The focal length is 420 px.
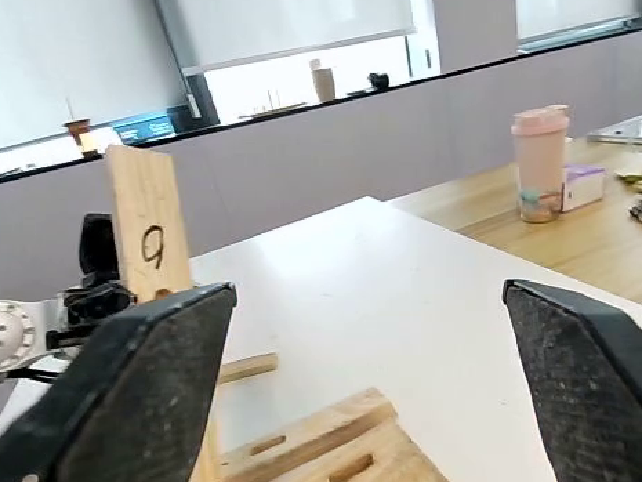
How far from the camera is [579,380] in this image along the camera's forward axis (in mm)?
63

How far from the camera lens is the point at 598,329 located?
61mm

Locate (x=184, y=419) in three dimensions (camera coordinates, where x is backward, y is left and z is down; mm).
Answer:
(-75, 24, 32)

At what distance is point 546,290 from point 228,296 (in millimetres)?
70

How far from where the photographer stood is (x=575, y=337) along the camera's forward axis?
0.07 m

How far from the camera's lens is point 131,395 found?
0.210ft

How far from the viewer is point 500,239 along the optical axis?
2.294 ft

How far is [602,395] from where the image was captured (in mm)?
57

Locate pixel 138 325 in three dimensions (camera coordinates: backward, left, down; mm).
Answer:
(-70, 29, 14)

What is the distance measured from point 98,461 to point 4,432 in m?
0.01

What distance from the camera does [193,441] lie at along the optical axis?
78mm

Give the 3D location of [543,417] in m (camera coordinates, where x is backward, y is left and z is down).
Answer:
(-0.077, -0.044, 0.035)

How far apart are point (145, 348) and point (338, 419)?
0.34 m

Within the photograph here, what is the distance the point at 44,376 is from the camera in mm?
407

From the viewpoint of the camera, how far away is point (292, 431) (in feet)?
1.22
